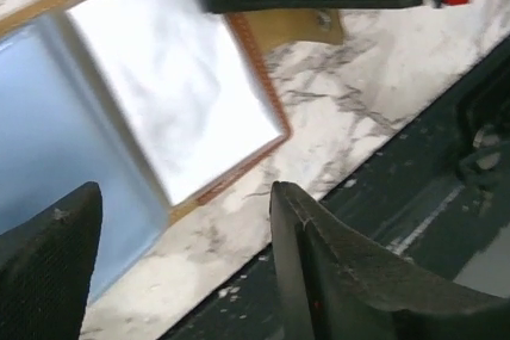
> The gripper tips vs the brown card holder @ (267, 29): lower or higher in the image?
lower
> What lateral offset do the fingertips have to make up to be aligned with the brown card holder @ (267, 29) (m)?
0.033 m to the right
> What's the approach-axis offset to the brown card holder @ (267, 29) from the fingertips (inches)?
4.0 in
